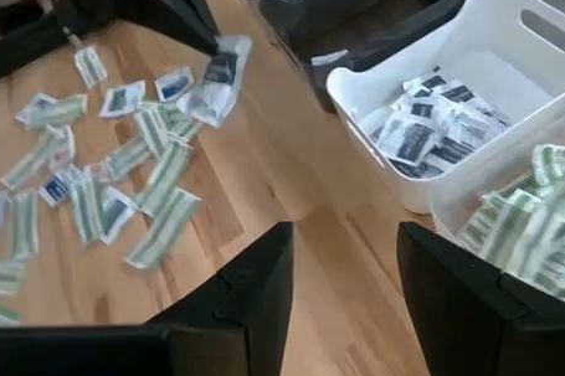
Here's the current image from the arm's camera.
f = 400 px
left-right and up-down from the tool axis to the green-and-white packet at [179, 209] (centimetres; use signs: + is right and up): [-14.8, -12.9]
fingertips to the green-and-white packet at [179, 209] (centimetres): 33.6
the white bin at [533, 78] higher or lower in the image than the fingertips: higher
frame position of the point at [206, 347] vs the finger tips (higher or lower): lower
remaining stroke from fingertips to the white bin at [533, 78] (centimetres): 29.4
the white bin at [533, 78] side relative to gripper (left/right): right
